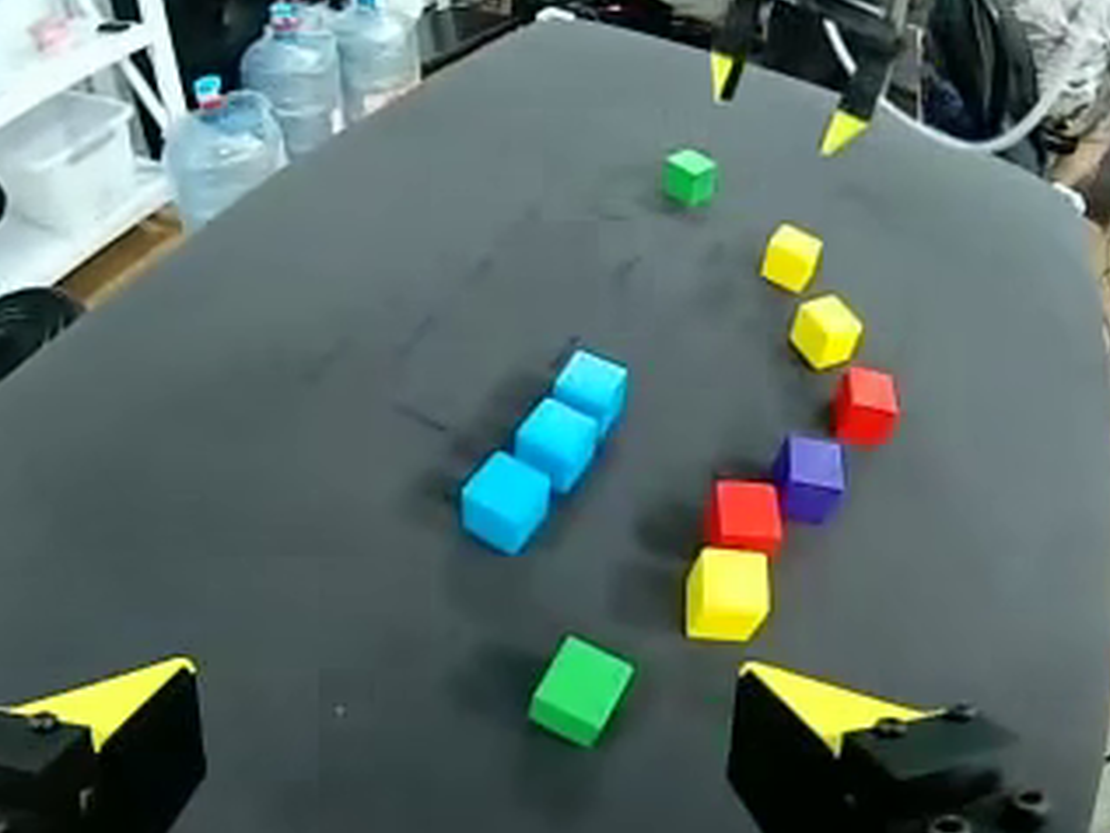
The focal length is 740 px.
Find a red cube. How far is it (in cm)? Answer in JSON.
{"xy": [747, 509], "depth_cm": 32.2}
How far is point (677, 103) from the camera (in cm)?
67.1
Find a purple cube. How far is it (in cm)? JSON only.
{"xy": [807, 467], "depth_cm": 33.6}
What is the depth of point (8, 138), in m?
1.48
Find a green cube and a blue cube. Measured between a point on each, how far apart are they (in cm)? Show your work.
Green cube: pixel (583, 687), depth: about 27.0 cm
Blue cube: pixel (505, 502), depth: about 32.9 cm
Gap in the image plane: about 7.2 cm
Depth gap = 32.9 - 27.0 = 5.9 cm
Distance = sqrt(gap in the image plane^2 + depth gap^2) = sqrt(7.2^2 + 5.9^2) = 9.3 cm
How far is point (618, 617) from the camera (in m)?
0.32
